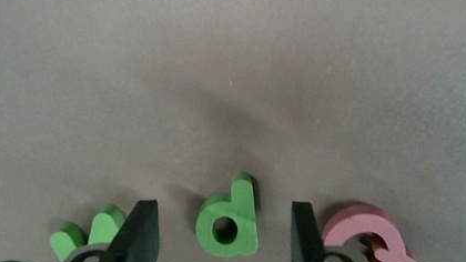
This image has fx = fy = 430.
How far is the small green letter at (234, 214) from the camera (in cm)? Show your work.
Physical span ~ 2.3 cm
Edge pixels: (198, 217), (255, 213)
Span in pixels = sqrt((255 - 198)**2 + (217 - 213)**2) = 57 px
Depth = focal length * physical span / span in pixels = 430 * 2.3 / 57 = 17.4 cm
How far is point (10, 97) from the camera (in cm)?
17.4
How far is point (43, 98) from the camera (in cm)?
17.4
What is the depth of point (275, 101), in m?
0.170
